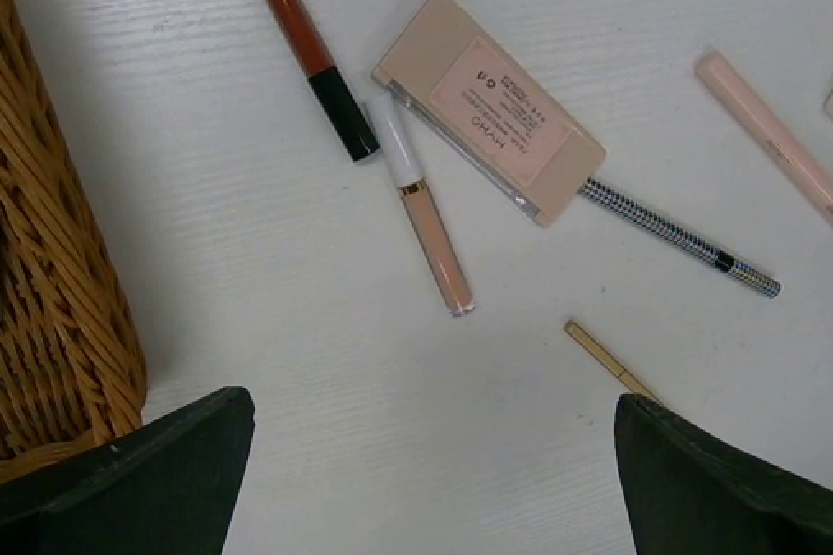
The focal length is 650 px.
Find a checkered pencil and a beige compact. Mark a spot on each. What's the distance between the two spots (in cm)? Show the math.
Checkered pencil: at (674, 235), depth ~ 31.6 cm
Beige compact: at (490, 125), depth ~ 27.9 cm
Offset across the image ~ 10.2 cm
Depth offset = 31.6 - 27.9 = 3.7 cm
Straight-line distance = sqrt(offset across the image**2 + depth offset**2) = sqrt(10.2**2 + 3.7**2) = 10.9 cm
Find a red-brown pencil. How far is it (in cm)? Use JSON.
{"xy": [298, 33], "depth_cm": 25.3}
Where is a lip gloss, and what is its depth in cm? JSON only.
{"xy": [426, 214], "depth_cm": 28.4}
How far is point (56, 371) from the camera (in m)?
0.267
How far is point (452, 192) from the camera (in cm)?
29.3
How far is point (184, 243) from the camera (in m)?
0.273
